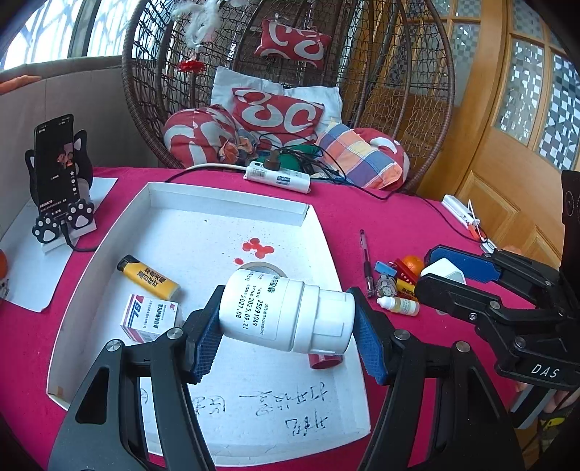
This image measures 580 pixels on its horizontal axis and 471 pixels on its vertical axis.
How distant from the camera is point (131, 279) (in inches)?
7.40

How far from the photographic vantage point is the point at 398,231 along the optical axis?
417 millimetres

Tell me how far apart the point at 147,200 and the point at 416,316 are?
411 millimetres

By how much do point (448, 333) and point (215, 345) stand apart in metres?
0.319

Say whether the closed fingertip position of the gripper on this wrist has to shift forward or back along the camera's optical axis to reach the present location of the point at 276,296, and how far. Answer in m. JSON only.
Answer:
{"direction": "back", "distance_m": 0.039}

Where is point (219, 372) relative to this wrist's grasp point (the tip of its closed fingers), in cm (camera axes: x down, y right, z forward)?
(8.0, -5.7, 2.6)

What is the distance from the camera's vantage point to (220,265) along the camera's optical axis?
24.8 centimetres

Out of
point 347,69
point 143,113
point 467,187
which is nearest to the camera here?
point 143,113

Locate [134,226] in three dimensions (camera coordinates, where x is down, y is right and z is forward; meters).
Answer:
(-0.013, -0.197, 0.240)

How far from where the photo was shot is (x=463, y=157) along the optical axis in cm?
56.7

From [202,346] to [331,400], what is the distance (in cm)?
15.3

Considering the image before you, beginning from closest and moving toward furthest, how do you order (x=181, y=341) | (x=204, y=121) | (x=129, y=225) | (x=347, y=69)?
(x=181, y=341) → (x=129, y=225) → (x=204, y=121) → (x=347, y=69)

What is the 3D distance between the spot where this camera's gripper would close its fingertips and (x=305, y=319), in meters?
0.044

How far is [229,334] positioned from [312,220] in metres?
0.239

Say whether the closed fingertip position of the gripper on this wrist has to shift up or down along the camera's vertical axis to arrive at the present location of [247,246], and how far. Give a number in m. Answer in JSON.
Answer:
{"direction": "up", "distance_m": 0.023}

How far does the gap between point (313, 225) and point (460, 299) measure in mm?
232

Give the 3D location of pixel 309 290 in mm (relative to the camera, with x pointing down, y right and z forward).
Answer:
(23, 10, 95)

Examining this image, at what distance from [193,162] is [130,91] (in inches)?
8.79

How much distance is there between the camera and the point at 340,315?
0.088 m

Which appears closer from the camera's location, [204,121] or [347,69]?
[204,121]

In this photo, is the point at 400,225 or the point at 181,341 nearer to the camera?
the point at 181,341

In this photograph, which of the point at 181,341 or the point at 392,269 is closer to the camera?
the point at 181,341

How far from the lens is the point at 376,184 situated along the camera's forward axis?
55.1 cm

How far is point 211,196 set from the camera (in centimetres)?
30.2

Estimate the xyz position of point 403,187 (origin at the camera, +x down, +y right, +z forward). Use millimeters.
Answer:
(-147, 347, 588)

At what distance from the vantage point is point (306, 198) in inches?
16.77

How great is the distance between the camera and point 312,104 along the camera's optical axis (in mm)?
800
